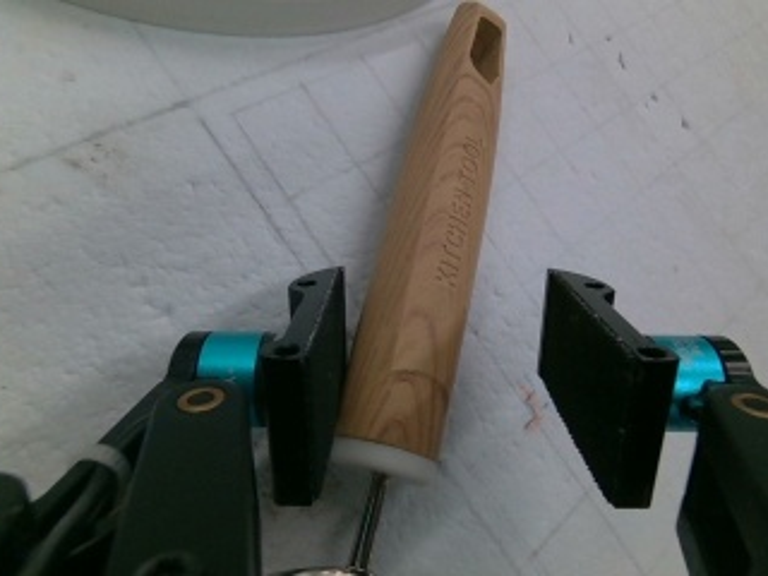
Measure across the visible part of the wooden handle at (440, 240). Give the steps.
Real size: about 2.0 cm
Edges: (387, 229), (479, 248)
Apparent size = sqrt((479 - 387)^2 + (248 - 229)^2) = 94 px
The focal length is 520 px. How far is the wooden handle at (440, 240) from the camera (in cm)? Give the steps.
Depth = focal length * real size / apparent size = 520 * 2.0 / 94 = 11.1 cm
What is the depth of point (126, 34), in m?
0.12
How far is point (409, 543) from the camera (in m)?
0.11
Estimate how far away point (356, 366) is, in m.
0.09
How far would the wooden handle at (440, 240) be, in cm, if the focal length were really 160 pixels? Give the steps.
Depth = focal length * real size / apparent size = 160 * 2.0 / 94 = 3.4 cm
